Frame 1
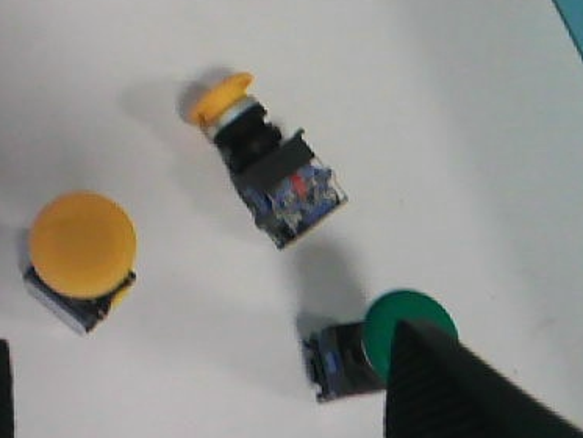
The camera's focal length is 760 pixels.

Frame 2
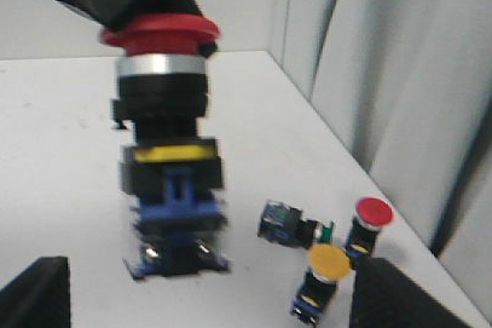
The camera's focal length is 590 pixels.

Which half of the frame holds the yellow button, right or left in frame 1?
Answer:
Left
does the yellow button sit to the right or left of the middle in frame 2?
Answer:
Right
